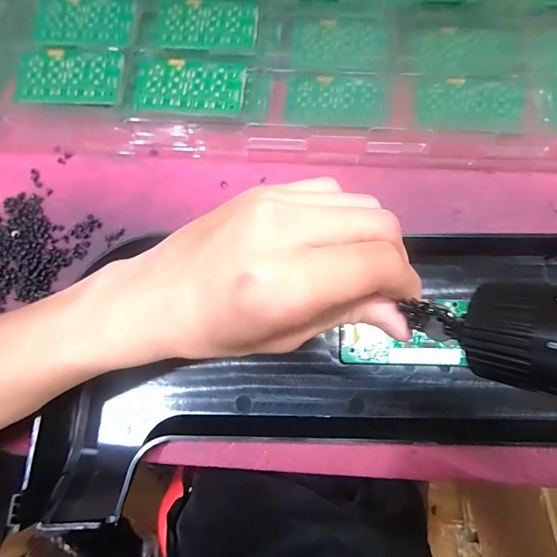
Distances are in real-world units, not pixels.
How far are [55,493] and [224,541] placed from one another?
0.209m

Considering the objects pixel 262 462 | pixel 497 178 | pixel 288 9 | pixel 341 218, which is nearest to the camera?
pixel 341 218

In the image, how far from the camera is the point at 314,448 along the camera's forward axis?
0.250 m

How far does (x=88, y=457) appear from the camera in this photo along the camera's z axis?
24.4 cm

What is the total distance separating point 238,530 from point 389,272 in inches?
14.64

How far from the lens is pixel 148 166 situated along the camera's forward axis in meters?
0.307

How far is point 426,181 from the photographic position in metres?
0.297

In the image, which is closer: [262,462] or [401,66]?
[262,462]

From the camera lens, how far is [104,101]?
0.297 meters

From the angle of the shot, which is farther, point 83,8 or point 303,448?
point 83,8

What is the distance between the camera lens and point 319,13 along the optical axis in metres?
0.332

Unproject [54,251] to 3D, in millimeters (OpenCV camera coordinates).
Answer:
(-183, -22, 285)

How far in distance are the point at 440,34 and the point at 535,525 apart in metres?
0.654

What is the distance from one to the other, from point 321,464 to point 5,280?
0.282 metres

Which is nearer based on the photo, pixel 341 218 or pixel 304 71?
pixel 341 218

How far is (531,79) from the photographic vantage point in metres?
0.302

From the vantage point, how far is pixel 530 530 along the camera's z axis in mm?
517

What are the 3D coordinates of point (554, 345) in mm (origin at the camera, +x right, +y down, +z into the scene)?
(73, 18, 91)

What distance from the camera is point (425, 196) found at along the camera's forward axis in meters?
0.293

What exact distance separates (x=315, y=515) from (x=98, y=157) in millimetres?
420

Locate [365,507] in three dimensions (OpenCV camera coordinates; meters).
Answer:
(0.099, 0.259, 0.396)

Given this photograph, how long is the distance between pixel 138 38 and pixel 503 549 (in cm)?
88.5

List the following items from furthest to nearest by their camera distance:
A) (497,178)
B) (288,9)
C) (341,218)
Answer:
(288,9) > (497,178) > (341,218)
